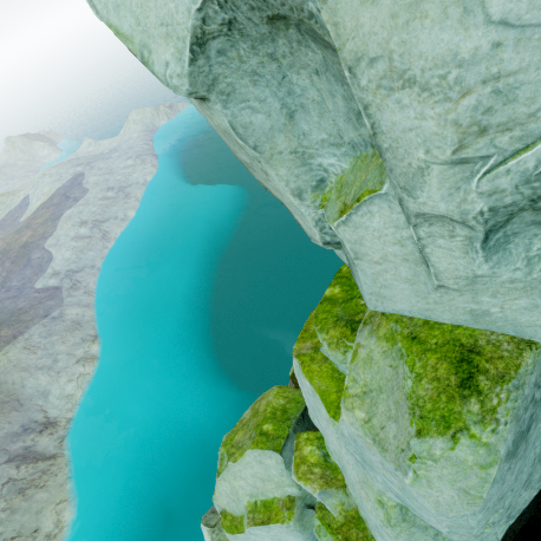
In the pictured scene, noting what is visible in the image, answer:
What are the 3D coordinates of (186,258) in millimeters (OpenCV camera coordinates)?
(-8397, -1180, 36994)

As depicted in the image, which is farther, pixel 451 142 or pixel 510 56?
pixel 451 142

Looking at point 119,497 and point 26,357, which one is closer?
point 119,497

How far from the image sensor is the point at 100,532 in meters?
19.9

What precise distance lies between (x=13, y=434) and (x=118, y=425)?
6.53 m

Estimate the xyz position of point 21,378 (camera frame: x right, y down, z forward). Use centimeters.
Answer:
(-1788, 778, 2611)

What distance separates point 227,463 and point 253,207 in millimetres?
36946

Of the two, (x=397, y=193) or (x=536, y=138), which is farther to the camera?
(x=397, y=193)

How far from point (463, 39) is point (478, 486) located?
349 centimetres

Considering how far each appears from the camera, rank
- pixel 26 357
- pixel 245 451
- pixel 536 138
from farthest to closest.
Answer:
pixel 26 357 → pixel 245 451 → pixel 536 138

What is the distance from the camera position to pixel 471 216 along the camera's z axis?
2208 mm

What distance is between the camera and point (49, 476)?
71.5 feet

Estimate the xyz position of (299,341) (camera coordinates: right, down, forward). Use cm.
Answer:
(52, 133, 697)

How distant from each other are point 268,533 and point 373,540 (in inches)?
175

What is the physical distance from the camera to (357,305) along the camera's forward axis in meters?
5.36

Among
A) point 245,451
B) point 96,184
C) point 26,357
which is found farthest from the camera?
point 96,184

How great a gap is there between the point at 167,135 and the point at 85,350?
149ft

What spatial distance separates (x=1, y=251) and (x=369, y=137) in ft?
163

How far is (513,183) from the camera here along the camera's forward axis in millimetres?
1954

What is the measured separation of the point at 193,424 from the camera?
23.9 m

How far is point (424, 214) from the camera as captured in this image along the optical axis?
236 cm

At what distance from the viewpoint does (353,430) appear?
4.37 meters

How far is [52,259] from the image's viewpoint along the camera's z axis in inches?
1508
